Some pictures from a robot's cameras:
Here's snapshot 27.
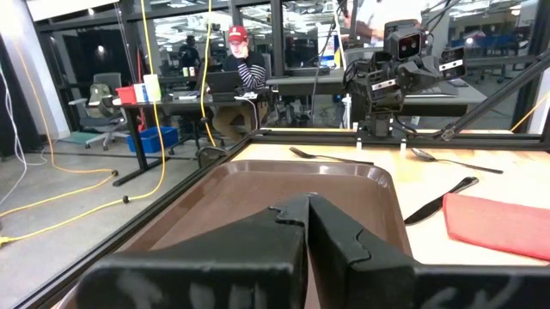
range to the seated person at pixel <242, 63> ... 2.39 meters
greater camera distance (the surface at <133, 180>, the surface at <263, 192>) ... the surface at <133, 180>
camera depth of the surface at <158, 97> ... 2.28 meters
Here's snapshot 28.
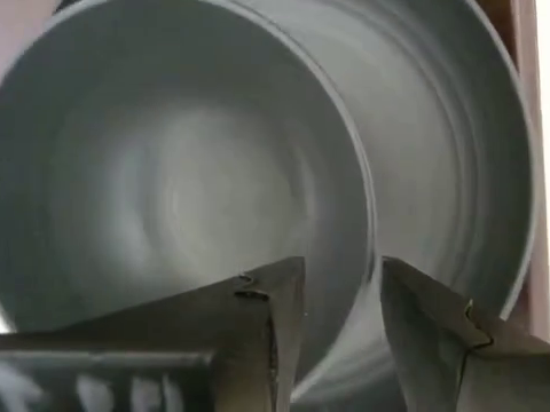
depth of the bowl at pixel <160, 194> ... 0.18 meters
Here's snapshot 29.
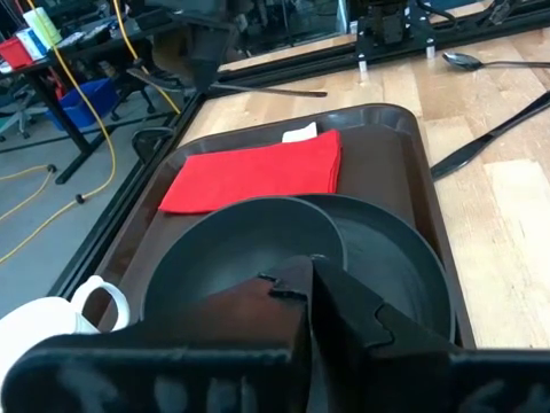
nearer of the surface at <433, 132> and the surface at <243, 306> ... the surface at <243, 306>
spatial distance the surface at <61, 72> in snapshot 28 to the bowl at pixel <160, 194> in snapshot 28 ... 0.06 meters
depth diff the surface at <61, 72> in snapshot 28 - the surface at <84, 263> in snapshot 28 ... -0.02 meters
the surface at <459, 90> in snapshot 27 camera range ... 1.01 meters
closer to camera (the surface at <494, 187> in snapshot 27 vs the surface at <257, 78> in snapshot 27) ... the surface at <494, 187> in snapshot 27
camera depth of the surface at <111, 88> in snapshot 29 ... 3.37 meters
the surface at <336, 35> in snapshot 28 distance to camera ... 0.17 meters
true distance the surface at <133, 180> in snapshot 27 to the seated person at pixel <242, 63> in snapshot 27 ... 1.57 meters
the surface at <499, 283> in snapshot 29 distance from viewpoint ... 0.28 meters
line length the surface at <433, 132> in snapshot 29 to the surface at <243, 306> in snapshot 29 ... 0.44 meters
